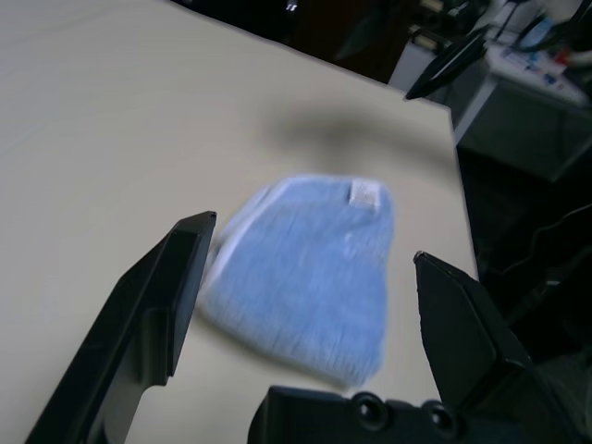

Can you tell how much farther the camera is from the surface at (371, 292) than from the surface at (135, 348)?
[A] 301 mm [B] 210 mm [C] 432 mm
B
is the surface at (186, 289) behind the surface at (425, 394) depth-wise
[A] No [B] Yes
A
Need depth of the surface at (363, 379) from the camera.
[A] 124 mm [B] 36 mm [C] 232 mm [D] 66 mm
C
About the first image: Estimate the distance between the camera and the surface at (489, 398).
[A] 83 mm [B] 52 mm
A
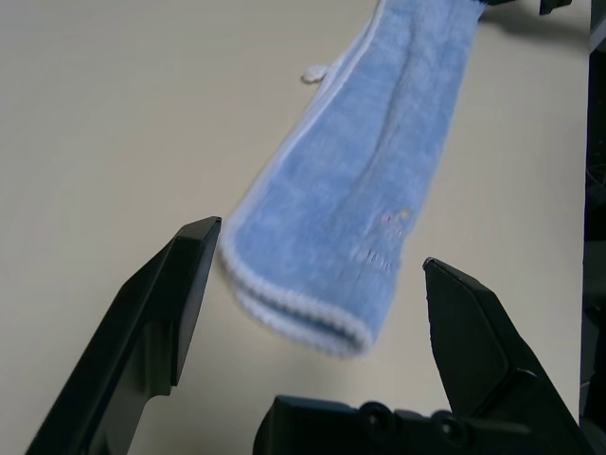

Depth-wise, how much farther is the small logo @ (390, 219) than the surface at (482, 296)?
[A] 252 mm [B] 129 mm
B
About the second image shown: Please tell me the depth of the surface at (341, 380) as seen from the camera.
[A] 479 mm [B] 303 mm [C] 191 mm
C
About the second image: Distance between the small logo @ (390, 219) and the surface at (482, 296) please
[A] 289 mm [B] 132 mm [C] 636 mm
B
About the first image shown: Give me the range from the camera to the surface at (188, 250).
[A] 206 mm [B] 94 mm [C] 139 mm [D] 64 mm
B
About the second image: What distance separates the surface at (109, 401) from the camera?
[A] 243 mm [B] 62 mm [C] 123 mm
B
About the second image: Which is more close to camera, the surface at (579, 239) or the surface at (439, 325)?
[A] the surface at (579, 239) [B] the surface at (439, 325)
B
